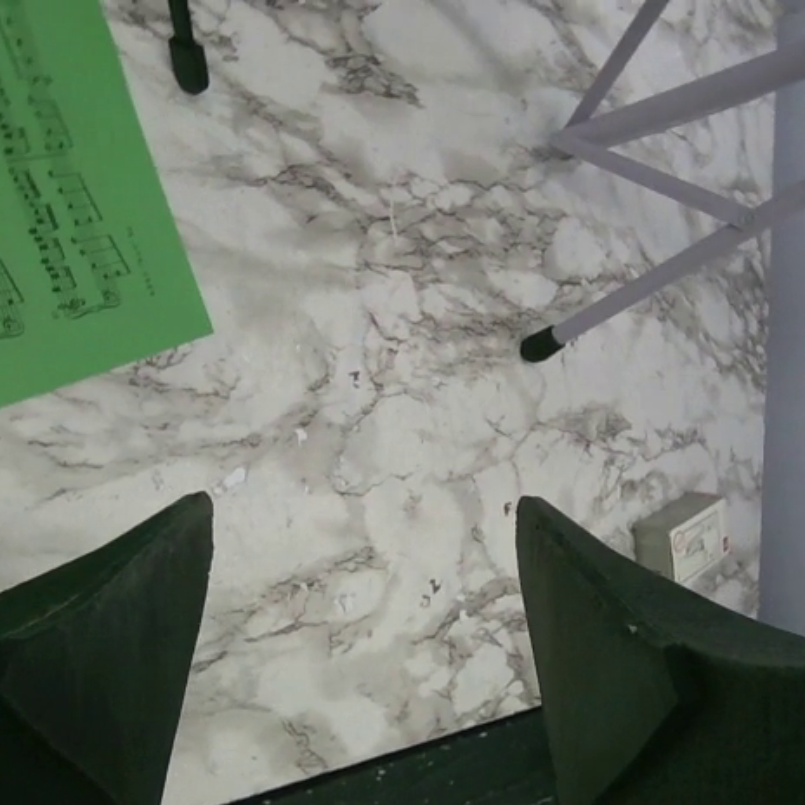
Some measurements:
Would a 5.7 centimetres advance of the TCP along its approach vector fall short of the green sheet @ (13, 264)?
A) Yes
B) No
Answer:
A
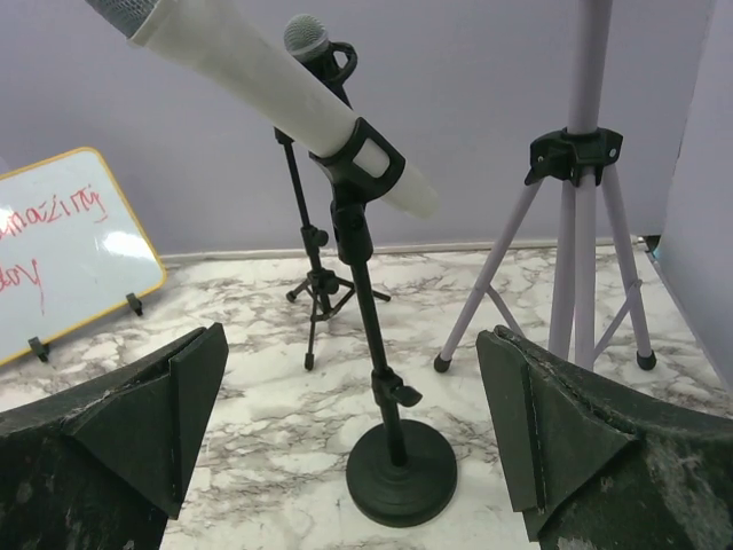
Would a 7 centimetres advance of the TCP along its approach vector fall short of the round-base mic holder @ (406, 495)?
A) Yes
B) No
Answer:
B
